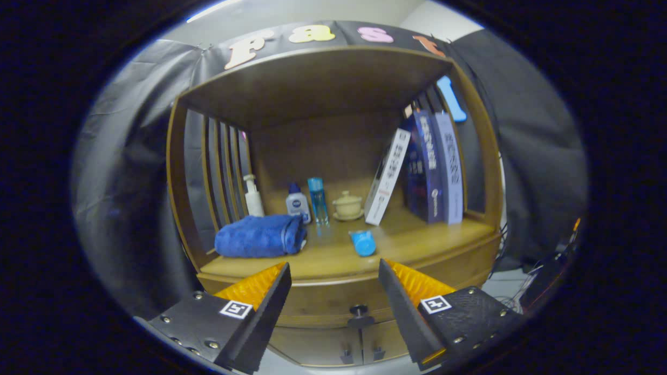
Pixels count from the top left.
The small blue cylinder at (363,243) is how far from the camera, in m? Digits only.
0.24
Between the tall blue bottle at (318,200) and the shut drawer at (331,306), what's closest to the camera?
shut drawer
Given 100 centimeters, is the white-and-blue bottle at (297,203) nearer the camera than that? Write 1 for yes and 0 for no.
1
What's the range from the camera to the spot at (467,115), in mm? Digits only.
604
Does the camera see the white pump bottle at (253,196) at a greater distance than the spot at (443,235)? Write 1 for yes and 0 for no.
1
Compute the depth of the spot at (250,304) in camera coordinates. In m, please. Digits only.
0.06
